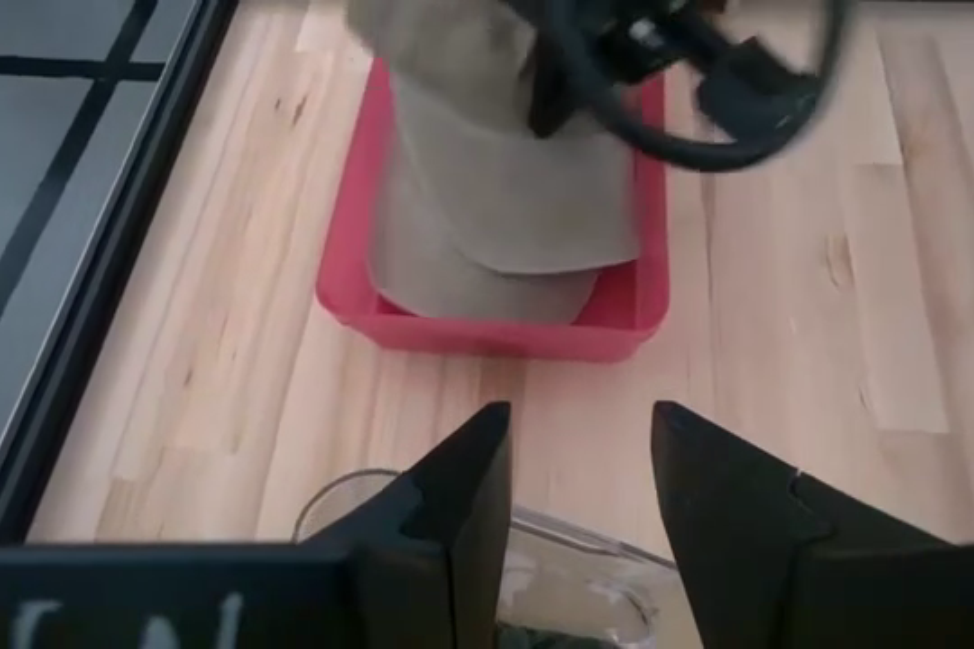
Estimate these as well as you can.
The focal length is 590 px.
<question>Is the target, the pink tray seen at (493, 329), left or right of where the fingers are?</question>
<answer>left</answer>
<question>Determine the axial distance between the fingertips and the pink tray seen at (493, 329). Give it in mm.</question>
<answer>201</answer>
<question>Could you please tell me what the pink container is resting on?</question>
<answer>The pink container is resting on a light wooden surface.</answer>
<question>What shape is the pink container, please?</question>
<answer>Roughly rectangular with rounded corners.</answer>
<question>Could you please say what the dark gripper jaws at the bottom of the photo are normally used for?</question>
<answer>They are normally used for grasping and holding objects.</answer>
